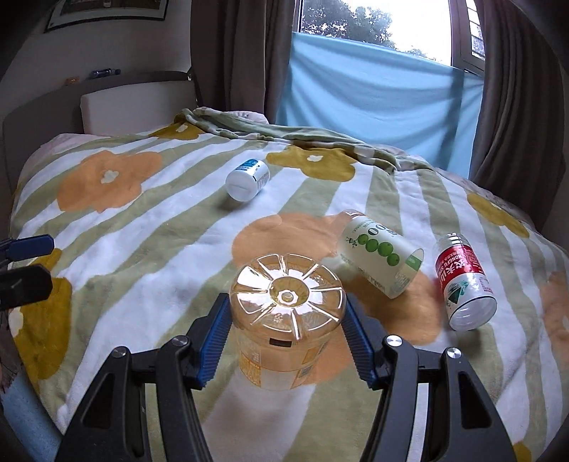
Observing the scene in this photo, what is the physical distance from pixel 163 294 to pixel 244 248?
117 mm

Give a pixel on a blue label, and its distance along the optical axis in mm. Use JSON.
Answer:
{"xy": [250, 165], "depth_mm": 384}

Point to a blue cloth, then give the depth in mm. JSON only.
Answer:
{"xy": [373, 96], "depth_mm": 850}

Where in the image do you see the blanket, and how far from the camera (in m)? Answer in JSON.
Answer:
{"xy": [142, 249], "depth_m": 0.254}

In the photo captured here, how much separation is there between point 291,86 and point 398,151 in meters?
0.677

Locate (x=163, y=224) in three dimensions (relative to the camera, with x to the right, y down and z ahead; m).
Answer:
(-0.187, -0.026, 0.302)

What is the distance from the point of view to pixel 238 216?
0.336 metres

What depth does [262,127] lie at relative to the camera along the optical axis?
71.5 centimetres

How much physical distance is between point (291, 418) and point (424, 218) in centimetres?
40.6

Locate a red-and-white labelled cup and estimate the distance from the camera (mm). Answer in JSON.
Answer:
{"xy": [464, 284], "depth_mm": 169}

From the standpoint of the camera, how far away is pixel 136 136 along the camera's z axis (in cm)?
56.9

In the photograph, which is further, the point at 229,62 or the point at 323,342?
the point at 229,62

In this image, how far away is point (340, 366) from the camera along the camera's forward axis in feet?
0.513

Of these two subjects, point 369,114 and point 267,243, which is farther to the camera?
point 369,114

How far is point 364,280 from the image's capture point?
0.238 m

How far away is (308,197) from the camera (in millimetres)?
403

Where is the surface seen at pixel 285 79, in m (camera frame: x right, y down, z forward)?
(0.002, -0.828, 0.888)

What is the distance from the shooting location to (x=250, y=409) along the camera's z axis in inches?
4.92

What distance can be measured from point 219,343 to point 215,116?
33.57 inches

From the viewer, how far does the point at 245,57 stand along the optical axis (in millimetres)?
753

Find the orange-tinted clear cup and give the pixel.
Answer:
(286, 313)

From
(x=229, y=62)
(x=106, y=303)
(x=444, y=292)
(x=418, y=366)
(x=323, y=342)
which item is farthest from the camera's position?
(x=229, y=62)
